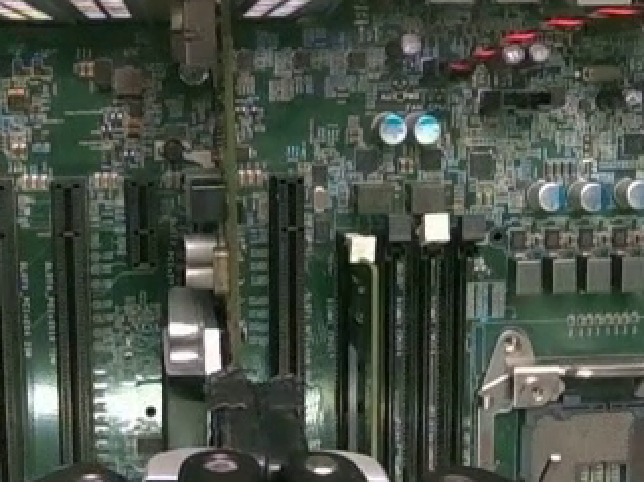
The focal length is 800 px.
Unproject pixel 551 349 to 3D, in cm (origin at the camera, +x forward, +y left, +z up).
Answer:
(25.2, -6.7, -3.1)

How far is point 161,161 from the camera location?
221 millimetres

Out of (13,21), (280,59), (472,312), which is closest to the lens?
(13,21)

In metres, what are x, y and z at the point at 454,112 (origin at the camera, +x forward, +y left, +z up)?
(0.234, -0.038, 0.037)

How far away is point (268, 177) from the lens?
8.92 inches

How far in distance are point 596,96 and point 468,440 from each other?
0.108 m

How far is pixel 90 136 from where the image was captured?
216mm

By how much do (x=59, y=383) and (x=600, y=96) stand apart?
17.7 cm

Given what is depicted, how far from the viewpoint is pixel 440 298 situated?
241 millimetres

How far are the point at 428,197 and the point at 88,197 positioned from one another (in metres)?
0.096

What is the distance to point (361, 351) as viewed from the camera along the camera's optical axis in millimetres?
232

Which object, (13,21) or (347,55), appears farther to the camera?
(347,55)

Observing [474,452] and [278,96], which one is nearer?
[278,96]

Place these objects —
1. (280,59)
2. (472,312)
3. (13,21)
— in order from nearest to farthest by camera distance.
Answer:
(13,21), (280,59), (472,312)

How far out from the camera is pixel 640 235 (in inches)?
9.87

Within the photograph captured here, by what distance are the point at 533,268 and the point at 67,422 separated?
14.2 centimetres

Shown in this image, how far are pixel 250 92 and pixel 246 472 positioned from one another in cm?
13.5

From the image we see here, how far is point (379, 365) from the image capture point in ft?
0.788

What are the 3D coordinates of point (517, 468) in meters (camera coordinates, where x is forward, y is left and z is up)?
(0.257, -0.057, -0.067)

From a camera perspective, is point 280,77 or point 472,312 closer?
point 280,77

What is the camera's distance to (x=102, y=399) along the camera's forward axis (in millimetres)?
230

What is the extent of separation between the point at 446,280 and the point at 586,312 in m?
0.045

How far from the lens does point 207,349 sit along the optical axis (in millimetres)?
165
